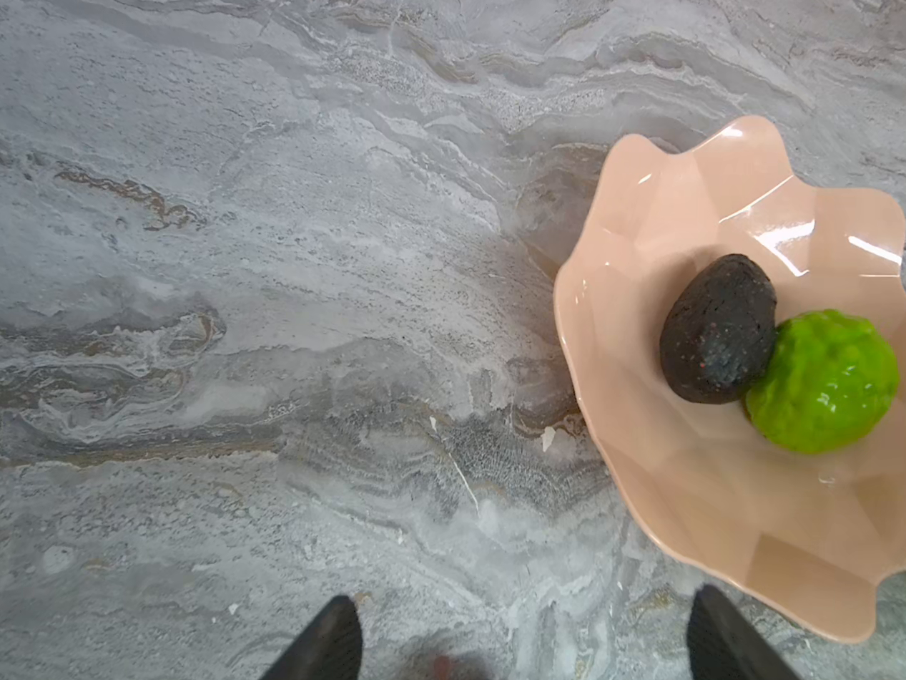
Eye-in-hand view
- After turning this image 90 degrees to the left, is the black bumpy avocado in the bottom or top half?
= top
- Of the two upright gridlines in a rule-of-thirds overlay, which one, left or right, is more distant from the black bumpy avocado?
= left
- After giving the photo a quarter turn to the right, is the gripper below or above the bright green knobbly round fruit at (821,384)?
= above
